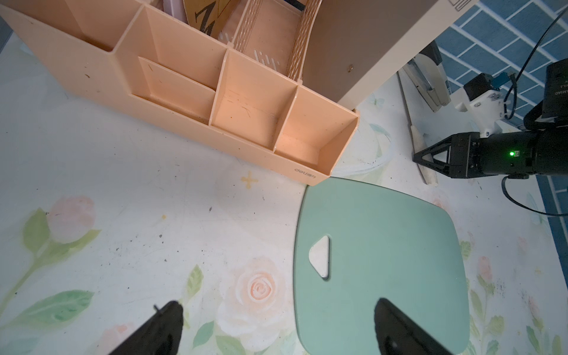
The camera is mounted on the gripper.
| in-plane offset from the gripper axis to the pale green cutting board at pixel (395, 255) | right: 19 centimeters; down: 16 centimeters |
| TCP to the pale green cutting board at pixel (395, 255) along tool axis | 19 centimeters |
